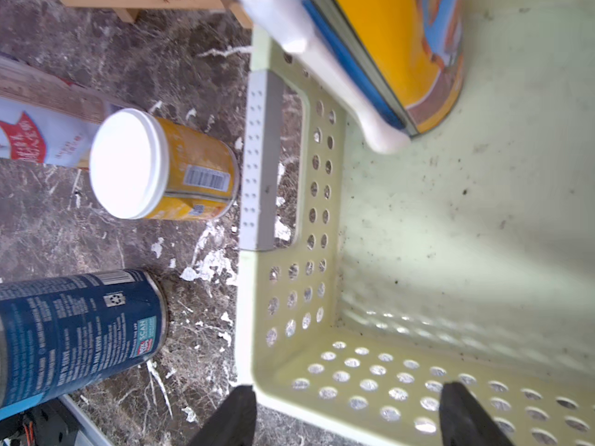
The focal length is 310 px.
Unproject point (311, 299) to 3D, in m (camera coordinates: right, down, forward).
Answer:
(0.010, 0.044, 0.190)

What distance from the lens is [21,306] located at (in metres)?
0.231

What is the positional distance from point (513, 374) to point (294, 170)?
18.7cm

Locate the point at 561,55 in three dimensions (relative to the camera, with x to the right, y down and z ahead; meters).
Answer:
(0.141, -0.084, 0.147)

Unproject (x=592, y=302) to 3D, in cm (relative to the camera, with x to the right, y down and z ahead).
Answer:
(15.3, 3.9, 13.9)

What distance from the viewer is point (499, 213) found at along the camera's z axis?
0.532 feet

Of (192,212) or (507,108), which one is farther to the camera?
(192,212)

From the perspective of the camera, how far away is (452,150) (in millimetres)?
176

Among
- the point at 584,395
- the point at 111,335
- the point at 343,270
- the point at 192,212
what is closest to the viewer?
the point at 584,395

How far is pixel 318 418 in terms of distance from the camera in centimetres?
13.2

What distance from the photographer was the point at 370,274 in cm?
20.4

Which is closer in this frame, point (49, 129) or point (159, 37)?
point (49, 129)

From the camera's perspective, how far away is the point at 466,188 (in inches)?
6.76

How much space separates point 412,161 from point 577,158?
0.086 meters

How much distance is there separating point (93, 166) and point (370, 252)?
19.5cm

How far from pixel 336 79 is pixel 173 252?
246mm

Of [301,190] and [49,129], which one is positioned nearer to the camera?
[301,190]

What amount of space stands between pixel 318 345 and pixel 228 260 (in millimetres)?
113

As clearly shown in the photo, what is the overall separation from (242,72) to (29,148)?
0.159 metres

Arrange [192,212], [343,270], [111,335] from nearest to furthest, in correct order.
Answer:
[343,270] < [192,212] < [111,335]

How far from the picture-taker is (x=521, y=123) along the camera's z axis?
157 millimetres

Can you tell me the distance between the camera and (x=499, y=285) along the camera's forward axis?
16.2cm

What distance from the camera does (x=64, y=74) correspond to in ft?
1.314
